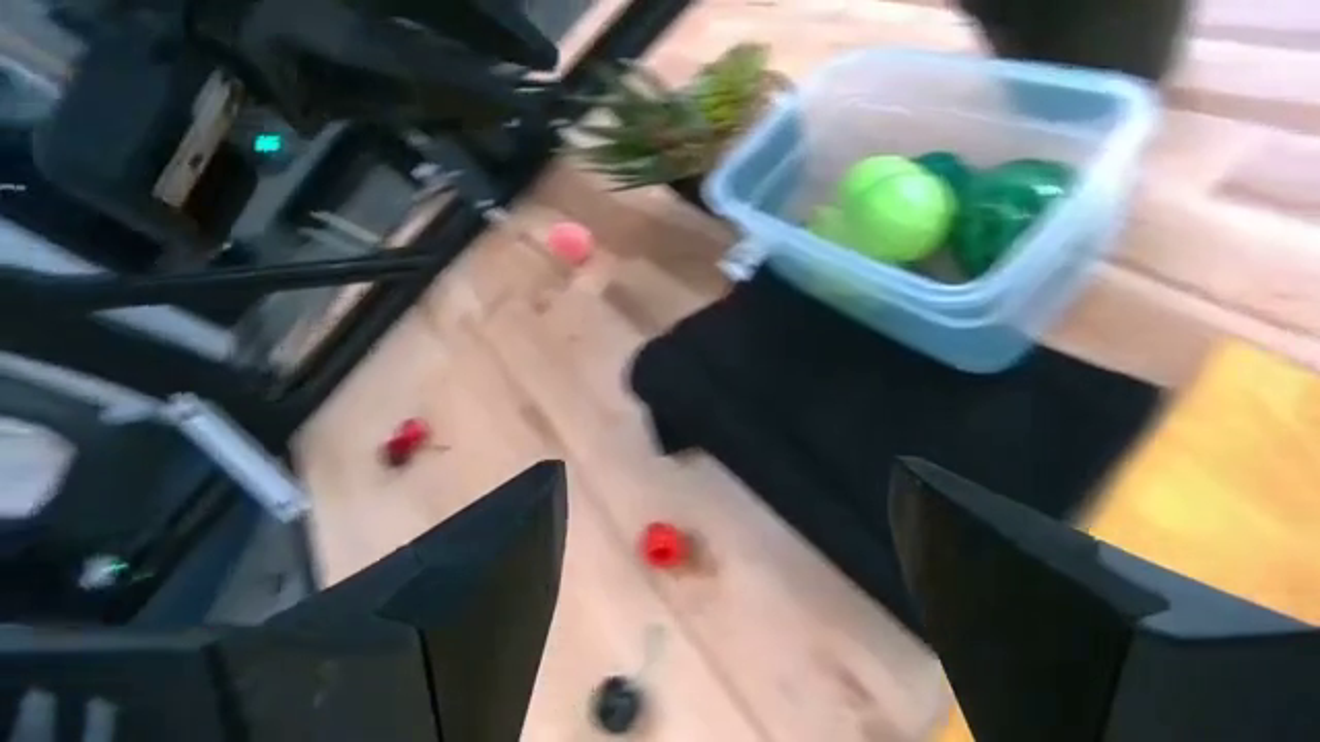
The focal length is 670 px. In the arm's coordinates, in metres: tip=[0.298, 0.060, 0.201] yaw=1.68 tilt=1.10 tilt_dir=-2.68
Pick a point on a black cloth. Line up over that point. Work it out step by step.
Black cloth: at (776, 388)
Spot straight below the gripper: (1016, 694)
Offset right in the picture ≈ -0.075 m
Offset up in the picture ≈ 0.155 m
Picture right, in the arm's axes = (cos(yaw), sin(yaw)) = (cos(1.68), sin(1.68)) = (-0.109, 0.994)
Picture up, in the arm's axes = (-sin(yaw), cos(yaw)) = (-0.994, -0.109)
Move = offset right × picture right + offset up × picture up = -0.075 × (-0.109, 0.994) + 0.155 × (-0.994, -0.109) = (-0.146, -0.091) m
Goal = tip + move = (0.298, 0.060) + (-0.146, -0.091) = (0.152, -0.031) m
Length of the move = √((-0.146)² + (-0.091)²) = 0.172 m
Lined up already (within 0.02 m)? 0.172 ≥ 0.02, so no
